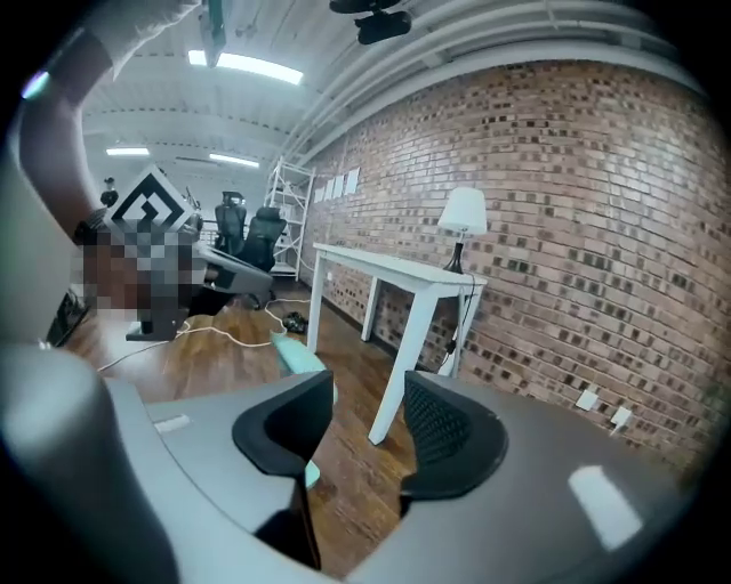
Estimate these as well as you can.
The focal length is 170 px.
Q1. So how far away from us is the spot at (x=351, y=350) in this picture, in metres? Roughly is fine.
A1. Roughly 1.32m

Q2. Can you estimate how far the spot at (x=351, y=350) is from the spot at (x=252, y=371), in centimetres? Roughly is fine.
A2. Roughly 72cm

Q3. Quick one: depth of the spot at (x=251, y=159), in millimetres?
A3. Roughly 3611mm

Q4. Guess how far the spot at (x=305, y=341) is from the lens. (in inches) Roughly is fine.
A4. Roughly 51in

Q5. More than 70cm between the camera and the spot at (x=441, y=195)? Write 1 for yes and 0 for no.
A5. 1

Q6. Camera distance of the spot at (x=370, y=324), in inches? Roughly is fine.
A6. Roughly 58in

